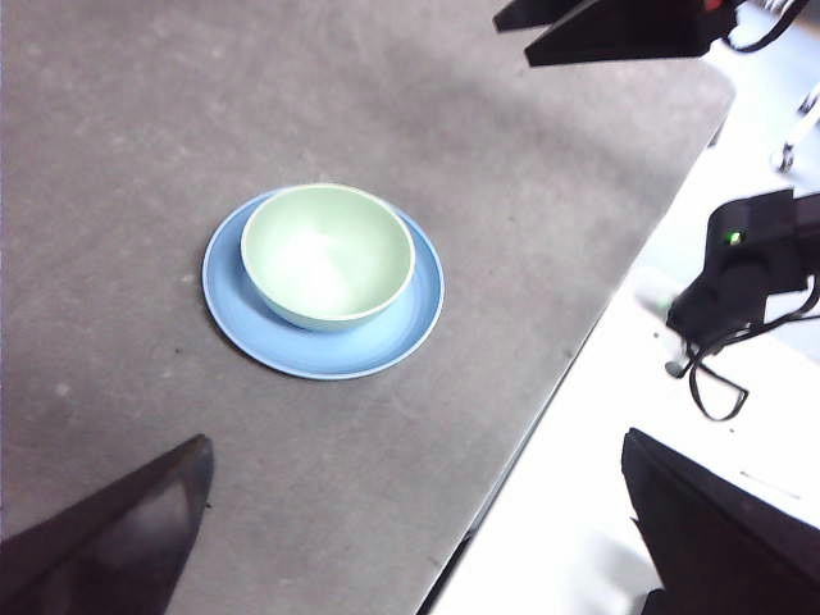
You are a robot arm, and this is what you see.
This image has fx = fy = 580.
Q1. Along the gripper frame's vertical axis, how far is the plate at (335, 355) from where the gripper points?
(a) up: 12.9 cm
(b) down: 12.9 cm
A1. b

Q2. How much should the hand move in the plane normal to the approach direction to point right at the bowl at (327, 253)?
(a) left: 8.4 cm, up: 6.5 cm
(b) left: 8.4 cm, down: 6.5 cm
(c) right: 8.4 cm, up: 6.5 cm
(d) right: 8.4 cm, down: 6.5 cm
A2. b

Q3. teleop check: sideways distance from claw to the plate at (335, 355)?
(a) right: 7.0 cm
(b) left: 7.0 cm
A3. b

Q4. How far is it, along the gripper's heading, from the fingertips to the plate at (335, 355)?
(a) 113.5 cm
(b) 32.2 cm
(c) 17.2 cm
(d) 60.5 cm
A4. b

